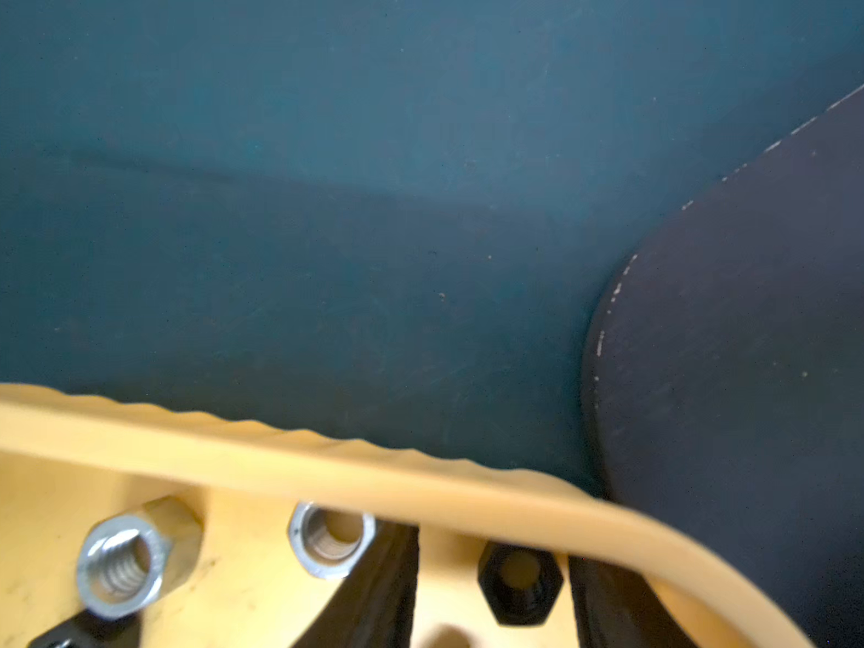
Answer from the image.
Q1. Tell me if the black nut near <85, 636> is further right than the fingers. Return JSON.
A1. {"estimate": false}

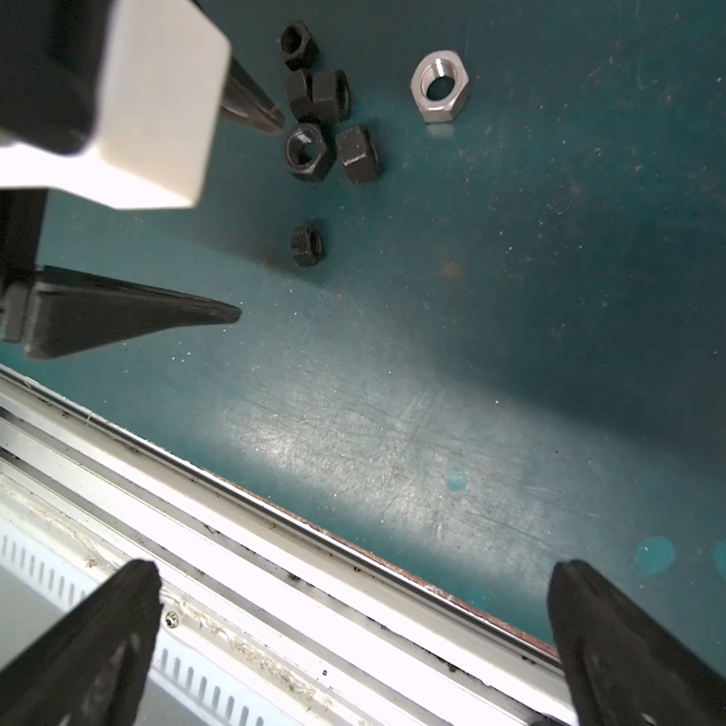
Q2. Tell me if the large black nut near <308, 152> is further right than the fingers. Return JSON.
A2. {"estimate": false}

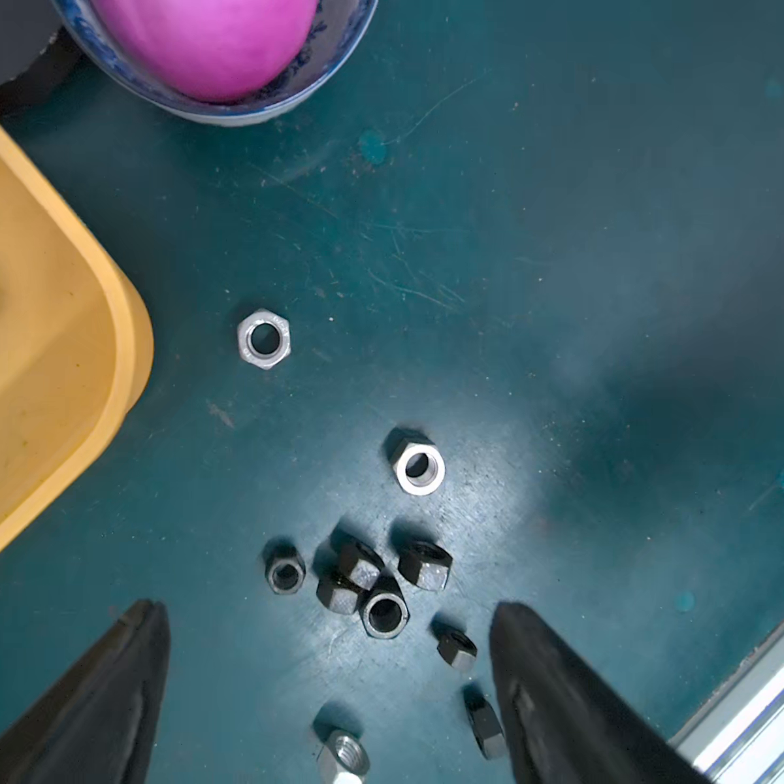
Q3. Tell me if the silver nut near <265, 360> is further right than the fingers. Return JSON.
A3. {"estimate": false}

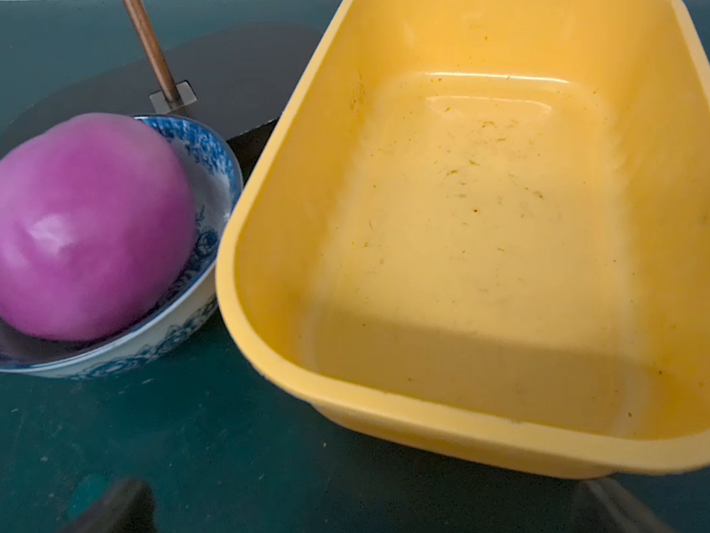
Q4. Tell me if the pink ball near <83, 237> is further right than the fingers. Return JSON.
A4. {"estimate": false}

